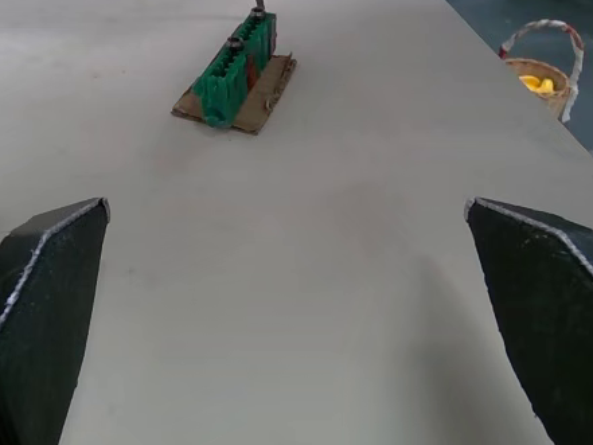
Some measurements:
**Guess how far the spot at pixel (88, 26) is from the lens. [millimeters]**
190 mm

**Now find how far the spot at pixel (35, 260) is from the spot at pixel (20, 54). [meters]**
0.142 m

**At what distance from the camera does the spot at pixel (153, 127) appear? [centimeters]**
15.3 cm

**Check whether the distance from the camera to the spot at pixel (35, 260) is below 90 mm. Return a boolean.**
true

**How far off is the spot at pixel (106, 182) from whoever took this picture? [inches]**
5.4 in

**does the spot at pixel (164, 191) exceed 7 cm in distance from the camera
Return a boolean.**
true

